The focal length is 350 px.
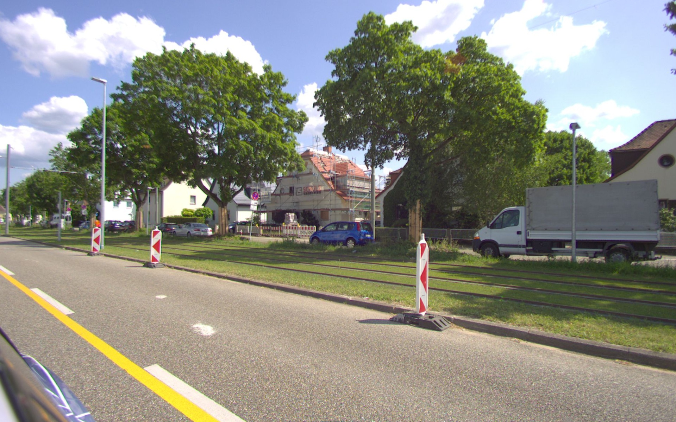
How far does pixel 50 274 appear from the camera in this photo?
9525 millimetres

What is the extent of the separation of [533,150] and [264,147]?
802 inches

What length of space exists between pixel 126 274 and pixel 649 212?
51.6 feet

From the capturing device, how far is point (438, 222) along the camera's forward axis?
25053 mm

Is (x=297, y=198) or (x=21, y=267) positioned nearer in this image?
(x=21, y=267)

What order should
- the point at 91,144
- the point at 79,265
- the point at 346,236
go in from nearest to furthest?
the point at 79,265 < the point at 346,236 < the point at 91,144

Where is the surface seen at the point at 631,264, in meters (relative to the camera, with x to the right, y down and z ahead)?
(8.71, 1.55, 10.24)

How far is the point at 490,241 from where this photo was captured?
1425 centimetres

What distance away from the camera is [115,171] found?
37.8 meters

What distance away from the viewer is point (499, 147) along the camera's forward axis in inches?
545

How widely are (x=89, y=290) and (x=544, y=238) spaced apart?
13933 mm

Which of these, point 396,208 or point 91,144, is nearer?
point 396,208

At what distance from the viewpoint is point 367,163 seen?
19029 millimetres

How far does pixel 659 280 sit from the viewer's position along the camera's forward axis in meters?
8.92

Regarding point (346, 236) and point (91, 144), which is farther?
point (91, 144)

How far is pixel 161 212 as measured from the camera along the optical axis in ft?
198

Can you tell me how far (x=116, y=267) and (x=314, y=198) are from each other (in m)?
27.8

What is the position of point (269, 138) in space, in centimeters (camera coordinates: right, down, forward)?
(-428, -467, 2366)

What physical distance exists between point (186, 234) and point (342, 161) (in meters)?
22.6

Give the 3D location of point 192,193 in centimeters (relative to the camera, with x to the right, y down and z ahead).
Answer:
(-2566, -281, 6421)

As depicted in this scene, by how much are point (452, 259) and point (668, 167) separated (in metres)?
17.6

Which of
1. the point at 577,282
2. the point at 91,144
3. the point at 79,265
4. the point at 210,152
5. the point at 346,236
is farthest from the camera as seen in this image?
the point at 91,144

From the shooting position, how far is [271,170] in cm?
3313
